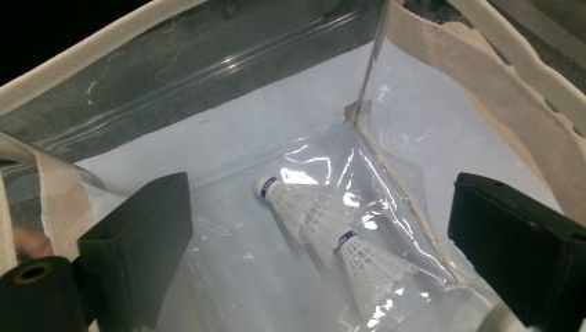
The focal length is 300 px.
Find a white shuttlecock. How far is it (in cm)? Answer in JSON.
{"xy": [301, 202], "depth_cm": 31.6}
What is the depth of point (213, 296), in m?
0.284
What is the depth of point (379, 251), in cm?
29.2
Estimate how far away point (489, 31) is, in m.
0.136
